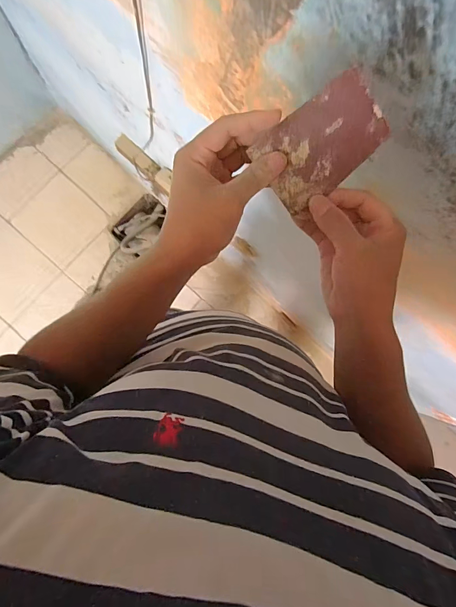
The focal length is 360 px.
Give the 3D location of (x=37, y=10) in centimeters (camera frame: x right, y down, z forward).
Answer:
(-49.6, -76.5, 93.1)

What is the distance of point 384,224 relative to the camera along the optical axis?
0.31 meters

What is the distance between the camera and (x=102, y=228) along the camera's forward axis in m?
1.52

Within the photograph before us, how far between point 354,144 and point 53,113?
1643 millimetres

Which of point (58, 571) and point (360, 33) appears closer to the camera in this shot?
point (58, 571)

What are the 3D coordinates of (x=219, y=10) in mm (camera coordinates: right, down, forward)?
(-11, -390, 475)

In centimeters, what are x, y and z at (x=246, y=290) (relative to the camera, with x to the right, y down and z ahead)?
(7.7, -5.4, 152.4)

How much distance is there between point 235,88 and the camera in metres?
0.58

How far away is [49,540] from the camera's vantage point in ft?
0.52

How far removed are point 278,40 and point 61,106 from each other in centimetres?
137.4

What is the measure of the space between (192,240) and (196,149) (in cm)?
7.4

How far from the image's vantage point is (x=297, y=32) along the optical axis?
41.5cm

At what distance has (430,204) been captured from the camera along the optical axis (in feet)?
1.57

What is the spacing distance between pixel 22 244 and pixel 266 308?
105.7 centimetres

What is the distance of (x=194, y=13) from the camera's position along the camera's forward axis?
51.9cm

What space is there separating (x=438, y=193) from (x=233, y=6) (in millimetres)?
352

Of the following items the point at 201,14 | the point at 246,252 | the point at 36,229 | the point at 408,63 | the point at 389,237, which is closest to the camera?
the point at 389,237

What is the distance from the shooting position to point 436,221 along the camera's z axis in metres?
0.49

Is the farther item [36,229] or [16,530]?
[36,229]

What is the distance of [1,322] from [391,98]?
1.57 meters

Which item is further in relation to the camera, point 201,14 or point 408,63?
point 201,14

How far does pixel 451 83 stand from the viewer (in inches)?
13.26

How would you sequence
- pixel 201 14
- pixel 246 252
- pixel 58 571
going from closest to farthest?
pixel 58 571 → pixel 201 14 → pixel 246 252
